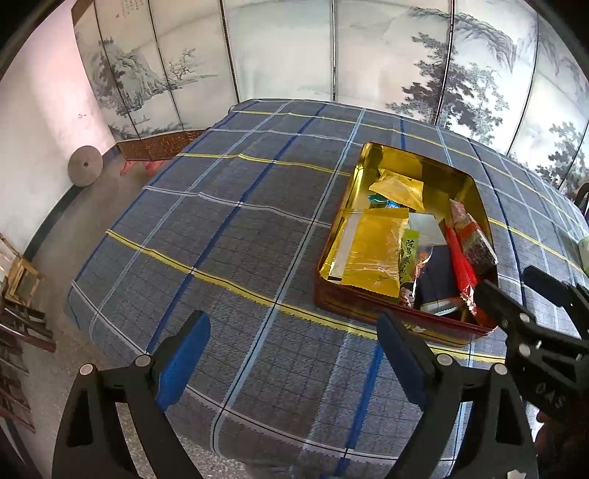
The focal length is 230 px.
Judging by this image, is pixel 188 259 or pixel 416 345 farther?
pixel 188 259

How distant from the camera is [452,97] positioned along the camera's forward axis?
0.628 meters

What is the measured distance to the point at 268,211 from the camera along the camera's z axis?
0.281 meters

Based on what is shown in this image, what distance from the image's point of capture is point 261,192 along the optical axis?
306 mm

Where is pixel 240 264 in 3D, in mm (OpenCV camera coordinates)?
(-57, 15, 238)

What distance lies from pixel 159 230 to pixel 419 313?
0.320 m

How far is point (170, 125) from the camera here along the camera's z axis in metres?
1.224

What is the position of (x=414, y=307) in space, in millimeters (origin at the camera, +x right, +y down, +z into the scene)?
(103, 48, 169)

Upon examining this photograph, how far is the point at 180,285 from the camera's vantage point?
22.6cm

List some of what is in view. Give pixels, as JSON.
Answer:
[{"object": "grey disc", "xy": [85, 166]}, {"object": "painted folding screen", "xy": [330, 56]}, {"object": "wooden stool", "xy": [23, 276]}]

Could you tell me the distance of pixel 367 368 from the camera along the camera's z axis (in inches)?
6.63

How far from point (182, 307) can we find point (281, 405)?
138mm

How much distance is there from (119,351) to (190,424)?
11.8 centimetres

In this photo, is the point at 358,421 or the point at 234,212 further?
the point at 234,212

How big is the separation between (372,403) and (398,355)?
110 mm

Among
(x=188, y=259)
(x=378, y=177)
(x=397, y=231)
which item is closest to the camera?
(x=397, y=231)

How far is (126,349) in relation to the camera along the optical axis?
0.591ft

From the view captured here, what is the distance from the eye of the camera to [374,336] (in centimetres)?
18.5
